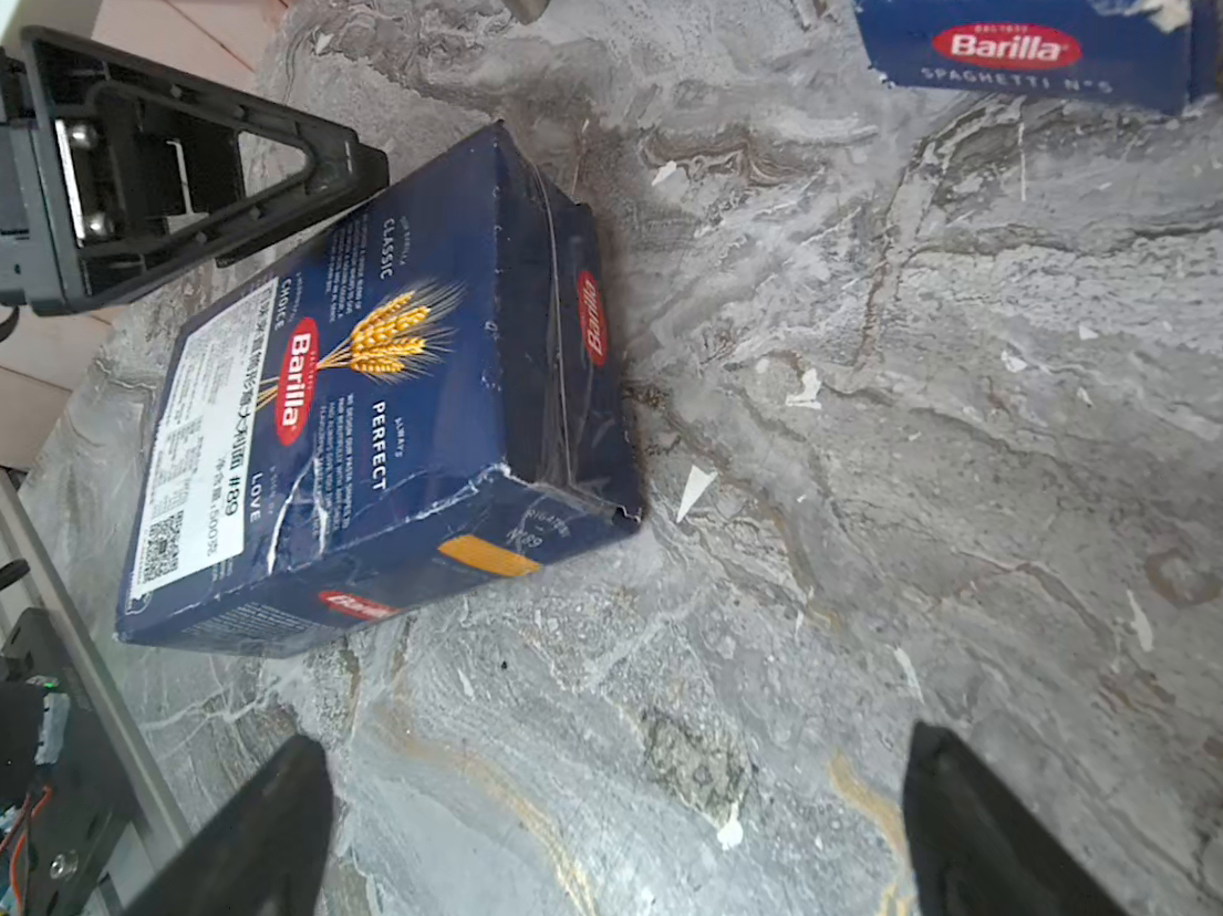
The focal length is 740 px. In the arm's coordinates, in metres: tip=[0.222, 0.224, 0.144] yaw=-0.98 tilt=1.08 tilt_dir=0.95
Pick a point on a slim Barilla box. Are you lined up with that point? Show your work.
Slim Barilla box: at (387, 454)
Going straight down, the gripper lands at: (901, 790)
Offset right in the picture ≈ -0.121 m
Offset up in the picture ≈ 0.085 m
Picture right, in the arm's axes = (cos(yaw), sin(yaw)) = (cos(-0.98), sin(-0.98)) = (0.557, -0.830)
Picture up, in the arm's axes = (-sin(yaw), cos(yaw)) = (0.830, 0.557)
Move = offset right × picture right + offset up × picture up = -0.121 × (0.557, -0.830) + 0.085 × (0.830, 0.557) = (0.003, 0.148) m
New position = tip + move = (0.222, 0.224) + (0.003, 0.148) = (0.225, 0.372) m
Distance to move = √(0.003² + 0.148²) = 0.148 m
Lined up (within 0.02 m)? 0.148 ≥ 0.02, so no
